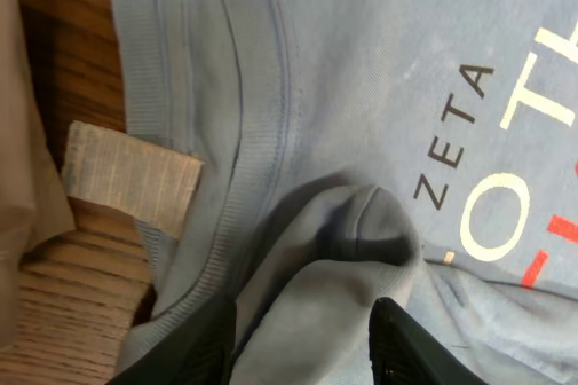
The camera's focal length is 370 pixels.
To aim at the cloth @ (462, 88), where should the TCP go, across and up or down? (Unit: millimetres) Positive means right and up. 63, 40
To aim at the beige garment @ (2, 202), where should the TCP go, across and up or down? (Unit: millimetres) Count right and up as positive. -84, 21
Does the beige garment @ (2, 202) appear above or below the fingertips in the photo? above
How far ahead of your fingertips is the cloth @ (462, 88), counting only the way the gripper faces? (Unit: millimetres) 78
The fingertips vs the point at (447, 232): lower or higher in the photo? lower
